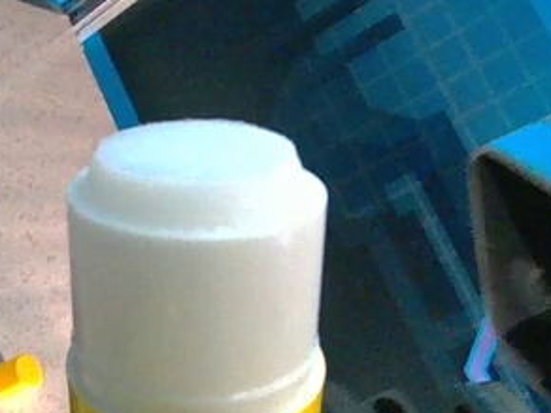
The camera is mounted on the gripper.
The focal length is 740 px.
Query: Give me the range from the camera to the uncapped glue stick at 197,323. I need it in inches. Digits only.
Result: 2.3
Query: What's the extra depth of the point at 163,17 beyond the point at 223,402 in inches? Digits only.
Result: 31.0
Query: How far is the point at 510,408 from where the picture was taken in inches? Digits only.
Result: 6.1
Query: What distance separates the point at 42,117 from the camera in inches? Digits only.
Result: 26.1
